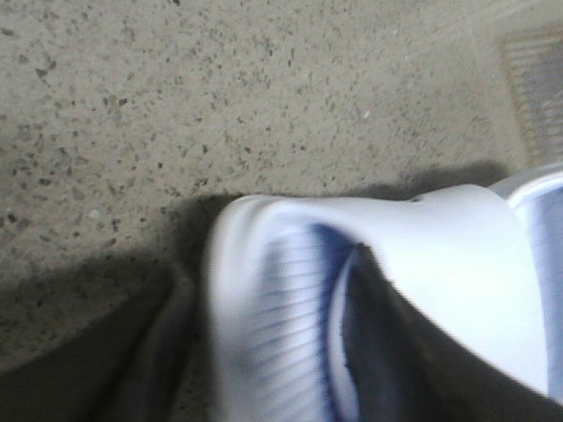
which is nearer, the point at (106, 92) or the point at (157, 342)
The point at (157, 342).
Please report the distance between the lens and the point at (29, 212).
12.3 cm.
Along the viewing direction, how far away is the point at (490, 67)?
37.1 cm.
